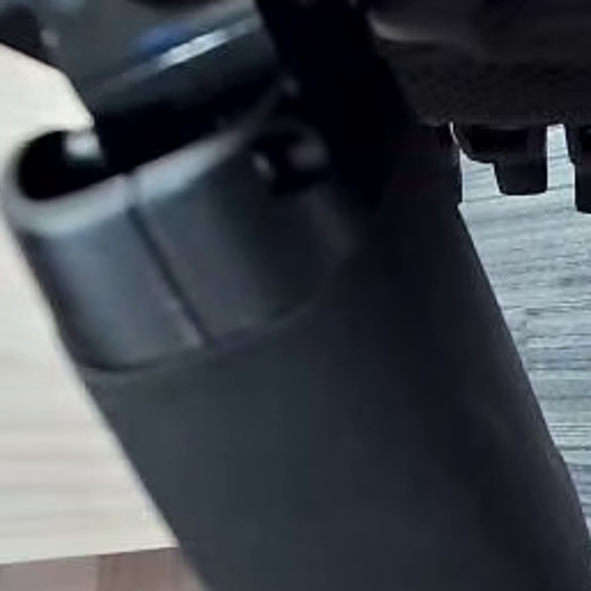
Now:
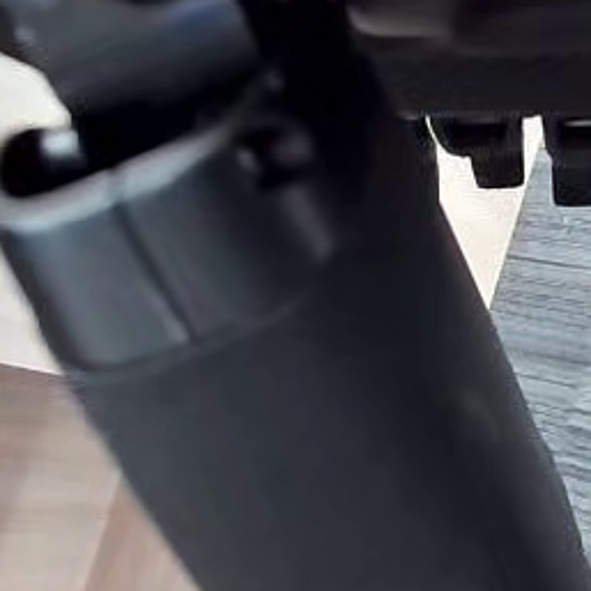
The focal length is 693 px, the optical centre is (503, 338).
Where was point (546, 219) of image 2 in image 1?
hidden
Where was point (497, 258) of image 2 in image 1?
hidden
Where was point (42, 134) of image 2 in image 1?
on the gripper
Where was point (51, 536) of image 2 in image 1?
out of view
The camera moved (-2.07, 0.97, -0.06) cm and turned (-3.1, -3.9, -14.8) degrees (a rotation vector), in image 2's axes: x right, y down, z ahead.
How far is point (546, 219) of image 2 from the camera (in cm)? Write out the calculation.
In image 1: hidden, so can't triangulate
Depth ~ 71.1 cm
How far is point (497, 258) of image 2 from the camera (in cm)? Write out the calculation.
In image 1: hidden, so can't triangulate
Depth ~ 71.7 cm
